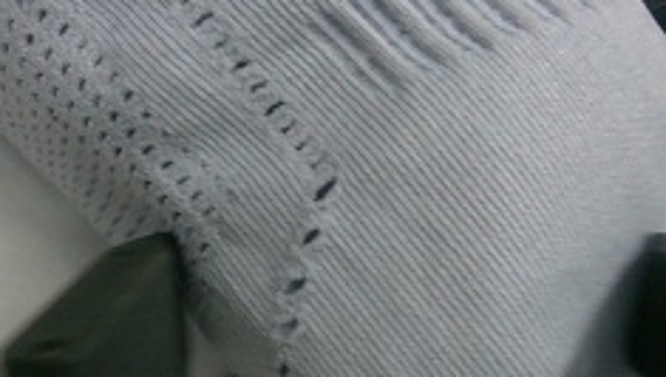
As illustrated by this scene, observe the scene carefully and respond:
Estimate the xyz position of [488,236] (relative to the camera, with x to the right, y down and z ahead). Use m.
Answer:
(0.021, 0.007, 0.083)

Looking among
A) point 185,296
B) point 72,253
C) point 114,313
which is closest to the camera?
point 114,313

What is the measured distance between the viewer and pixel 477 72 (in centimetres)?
8.9

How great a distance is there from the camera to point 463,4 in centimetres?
9.1

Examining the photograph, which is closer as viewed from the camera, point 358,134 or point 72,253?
point 358,134

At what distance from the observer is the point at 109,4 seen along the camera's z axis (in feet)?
0.363

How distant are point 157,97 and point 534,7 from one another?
5.8 centimetres

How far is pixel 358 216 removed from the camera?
8.6 centimetres

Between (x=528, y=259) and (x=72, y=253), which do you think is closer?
(x=528, y=259)

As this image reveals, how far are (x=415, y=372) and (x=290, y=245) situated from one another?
0.029 meters

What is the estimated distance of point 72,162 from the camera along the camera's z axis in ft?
0.330

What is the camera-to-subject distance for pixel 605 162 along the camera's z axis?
91mm

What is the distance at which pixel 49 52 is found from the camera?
0.370 feet

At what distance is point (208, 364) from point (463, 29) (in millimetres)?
74

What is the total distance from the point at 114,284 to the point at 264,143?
0.035 metres

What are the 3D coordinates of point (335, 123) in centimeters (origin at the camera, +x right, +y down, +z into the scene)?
(0.1, -0.9, 9.2)

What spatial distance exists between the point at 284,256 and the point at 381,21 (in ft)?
0.126

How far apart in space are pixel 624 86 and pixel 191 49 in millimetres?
69

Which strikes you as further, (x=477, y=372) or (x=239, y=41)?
(x=239, y=41)

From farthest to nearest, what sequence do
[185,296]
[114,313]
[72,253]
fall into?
[72,253] > [185,296] > [114,313]

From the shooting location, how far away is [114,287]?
7.5 cm

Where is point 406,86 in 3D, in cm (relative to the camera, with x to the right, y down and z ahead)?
(1.0, -1.4, 8.8)

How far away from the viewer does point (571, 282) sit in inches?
3.36
